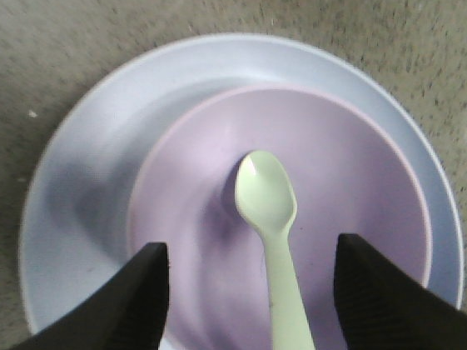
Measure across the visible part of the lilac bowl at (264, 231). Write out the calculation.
Actual size ≈ 13.3 cm
Edge pixels: (128, 233), (430, 230)
Size in pixels = √((430 − 128)² + (233 − 230)²) = 302 px
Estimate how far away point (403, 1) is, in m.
0.299
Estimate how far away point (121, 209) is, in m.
0.224
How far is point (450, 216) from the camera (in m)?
0.229
